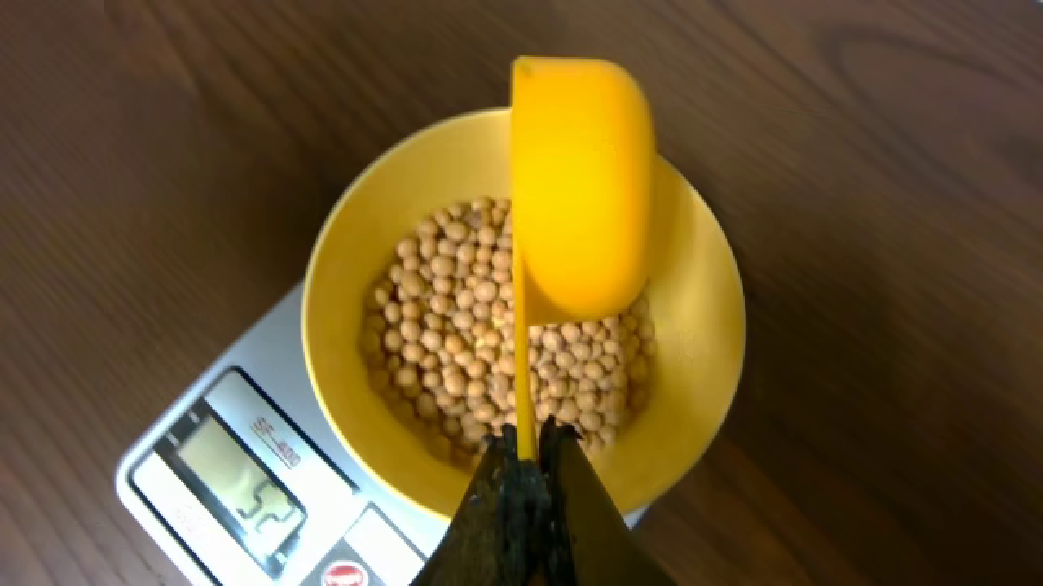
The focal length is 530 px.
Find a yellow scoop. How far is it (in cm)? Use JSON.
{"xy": [580, 119], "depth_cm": 10.5}
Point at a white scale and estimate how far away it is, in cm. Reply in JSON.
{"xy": [245, 487], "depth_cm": 18.5}
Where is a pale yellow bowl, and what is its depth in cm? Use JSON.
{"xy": [444, 168], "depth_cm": 16.8}
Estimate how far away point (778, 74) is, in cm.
27.4
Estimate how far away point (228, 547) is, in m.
0.180
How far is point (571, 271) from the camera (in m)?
0.109
